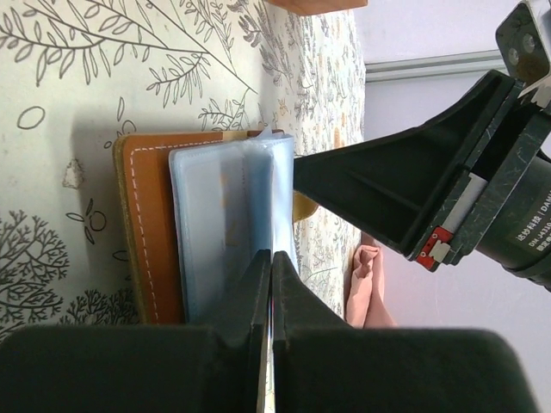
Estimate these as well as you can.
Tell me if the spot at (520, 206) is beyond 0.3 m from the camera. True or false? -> False.
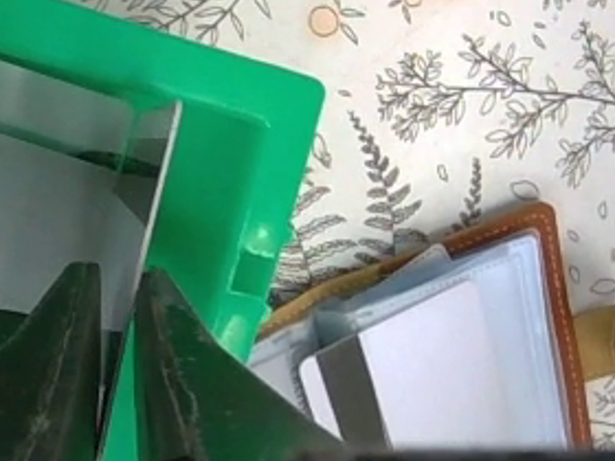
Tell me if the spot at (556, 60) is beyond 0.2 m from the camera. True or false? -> True.
